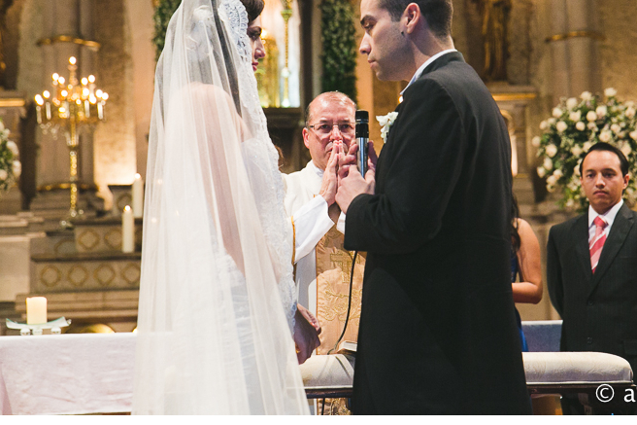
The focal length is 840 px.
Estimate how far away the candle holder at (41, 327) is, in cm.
458.2
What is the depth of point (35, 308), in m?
4.605
